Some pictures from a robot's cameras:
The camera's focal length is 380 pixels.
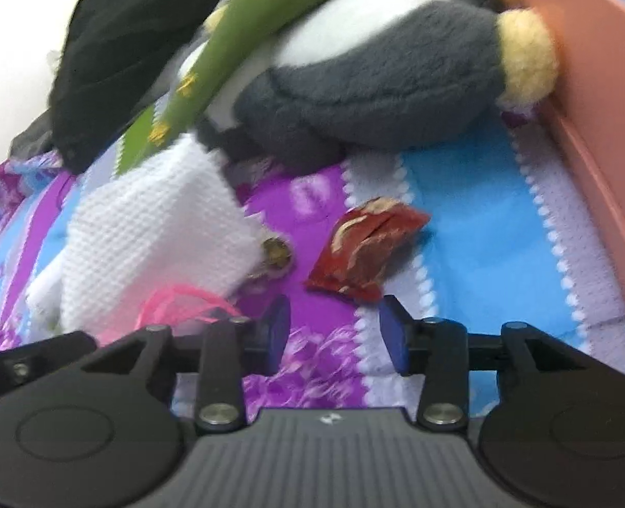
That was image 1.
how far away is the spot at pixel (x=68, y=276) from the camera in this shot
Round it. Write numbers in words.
fifteen centimetres
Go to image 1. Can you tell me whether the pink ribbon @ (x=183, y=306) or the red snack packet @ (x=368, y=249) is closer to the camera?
the pink ribbon
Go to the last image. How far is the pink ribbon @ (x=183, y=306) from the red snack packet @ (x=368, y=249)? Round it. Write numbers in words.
ten centimetres
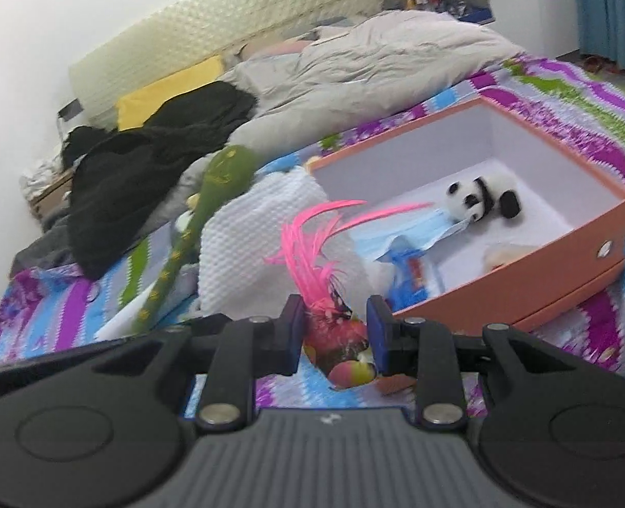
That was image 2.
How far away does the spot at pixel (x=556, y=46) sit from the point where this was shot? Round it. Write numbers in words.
one hundred seventy-two centimetres
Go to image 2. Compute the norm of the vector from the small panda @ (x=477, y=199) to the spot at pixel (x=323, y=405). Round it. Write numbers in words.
thirty-three centimetres
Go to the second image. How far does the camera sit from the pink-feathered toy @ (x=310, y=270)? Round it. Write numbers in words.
fifteen centimetres
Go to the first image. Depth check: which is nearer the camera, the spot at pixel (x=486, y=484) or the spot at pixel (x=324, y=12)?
the spot at pixel (x=486, y=484)
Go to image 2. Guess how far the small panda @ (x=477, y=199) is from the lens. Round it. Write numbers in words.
forty-eight centimetres
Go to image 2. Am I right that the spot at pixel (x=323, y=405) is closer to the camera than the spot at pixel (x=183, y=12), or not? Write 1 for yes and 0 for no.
1
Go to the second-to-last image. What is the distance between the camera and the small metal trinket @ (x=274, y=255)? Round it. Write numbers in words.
twenty-three centimetres
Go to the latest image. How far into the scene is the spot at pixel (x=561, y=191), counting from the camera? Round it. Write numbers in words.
forty-one centimetres
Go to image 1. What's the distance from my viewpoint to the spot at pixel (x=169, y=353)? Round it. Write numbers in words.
nine centimetres
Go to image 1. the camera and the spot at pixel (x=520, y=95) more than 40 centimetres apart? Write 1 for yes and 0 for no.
0
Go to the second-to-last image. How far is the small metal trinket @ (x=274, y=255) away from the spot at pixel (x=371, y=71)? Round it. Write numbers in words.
twelve centimetres
